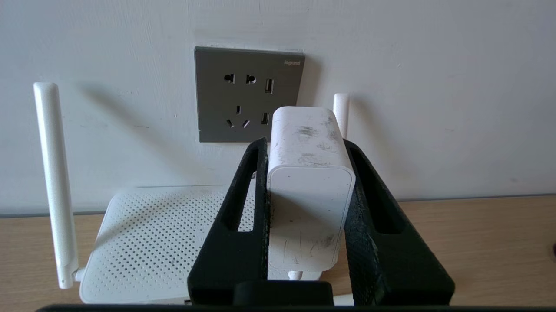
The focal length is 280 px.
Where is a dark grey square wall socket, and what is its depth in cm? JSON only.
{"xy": [226, 108], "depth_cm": 25.5}
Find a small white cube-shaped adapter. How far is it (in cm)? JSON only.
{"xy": [309, 173], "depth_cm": 9.2}
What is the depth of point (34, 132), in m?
0.245
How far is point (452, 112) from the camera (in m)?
0.324
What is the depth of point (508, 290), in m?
0.292
